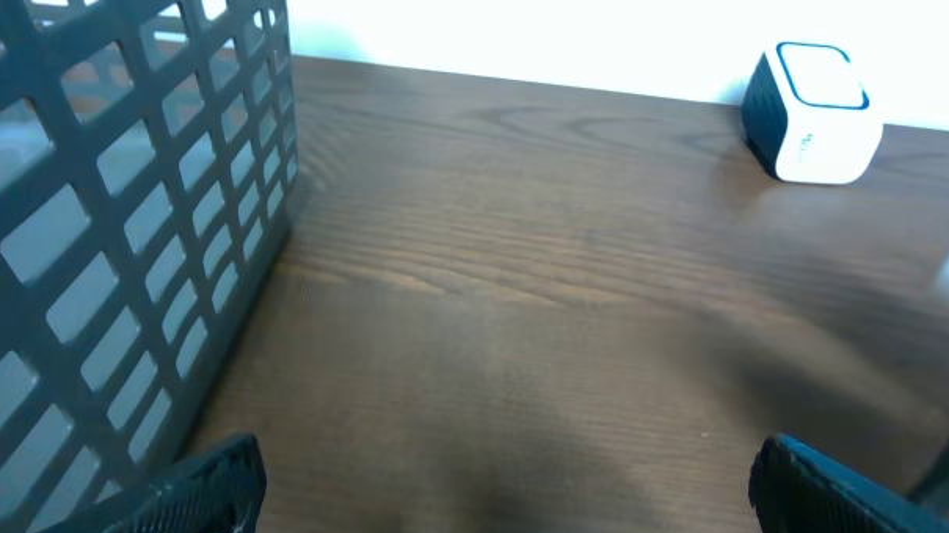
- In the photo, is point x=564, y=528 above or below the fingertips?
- Below.
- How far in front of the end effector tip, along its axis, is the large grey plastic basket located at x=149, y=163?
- 98 millimeters.
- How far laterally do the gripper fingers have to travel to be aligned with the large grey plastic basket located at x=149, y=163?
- 118 millimeters left.
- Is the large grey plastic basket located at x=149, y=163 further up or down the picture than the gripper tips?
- Up.
